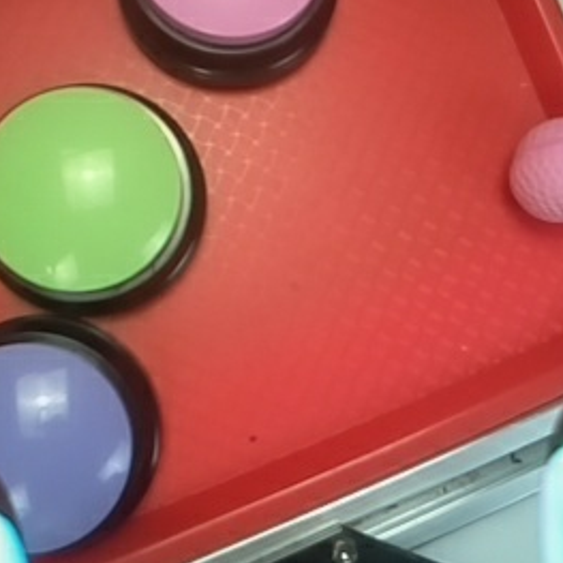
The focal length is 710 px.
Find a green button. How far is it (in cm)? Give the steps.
Location: (82, 191)
Edge pixels: (83, 86), (83, 300)
Apparent size = 300 - 86 = 214 px
Real size ≈ 7.5 cm
Distance = focal length · real size / apparent size = 710 · 7.5 / 214 = 24.9 cm
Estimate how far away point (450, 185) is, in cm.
29.1
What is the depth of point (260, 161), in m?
0.282
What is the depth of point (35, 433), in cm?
23.1
